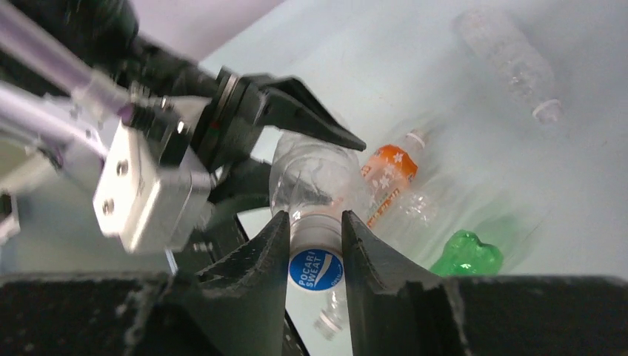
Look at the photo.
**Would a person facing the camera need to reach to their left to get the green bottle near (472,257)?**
yes

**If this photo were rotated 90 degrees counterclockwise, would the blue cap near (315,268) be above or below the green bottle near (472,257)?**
below

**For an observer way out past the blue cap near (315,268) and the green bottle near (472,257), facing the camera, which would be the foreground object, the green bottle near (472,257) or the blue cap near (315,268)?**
the green bottle

